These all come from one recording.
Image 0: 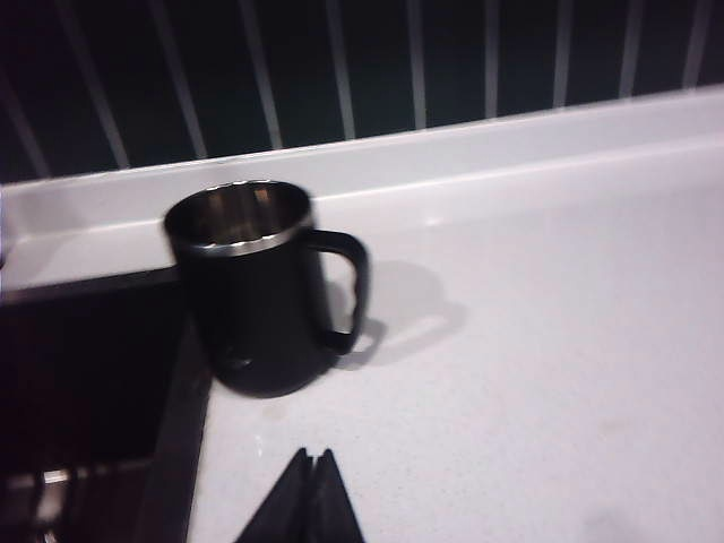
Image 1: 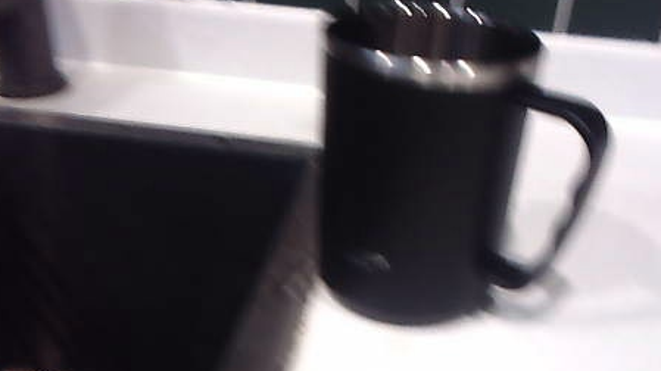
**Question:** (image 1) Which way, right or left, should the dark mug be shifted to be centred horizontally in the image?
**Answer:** Left.

